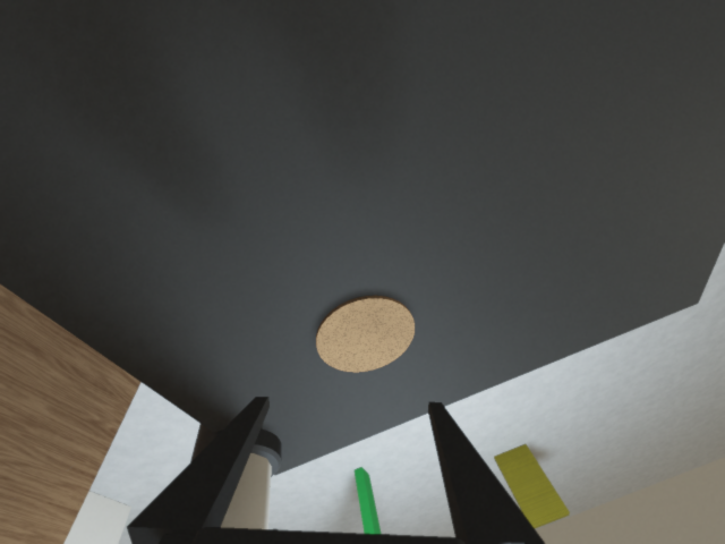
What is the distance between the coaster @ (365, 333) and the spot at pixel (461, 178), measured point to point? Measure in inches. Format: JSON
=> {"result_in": 6}
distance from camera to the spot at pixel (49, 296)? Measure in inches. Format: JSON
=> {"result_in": 8}
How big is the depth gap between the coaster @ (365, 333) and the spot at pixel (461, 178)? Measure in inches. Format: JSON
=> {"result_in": 2}
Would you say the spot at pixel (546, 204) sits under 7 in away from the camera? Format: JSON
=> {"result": false}
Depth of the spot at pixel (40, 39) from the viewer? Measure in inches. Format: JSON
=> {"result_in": 5}
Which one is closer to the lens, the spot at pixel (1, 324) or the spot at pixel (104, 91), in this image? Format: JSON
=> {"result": "spot at pixel (104, 91)"}
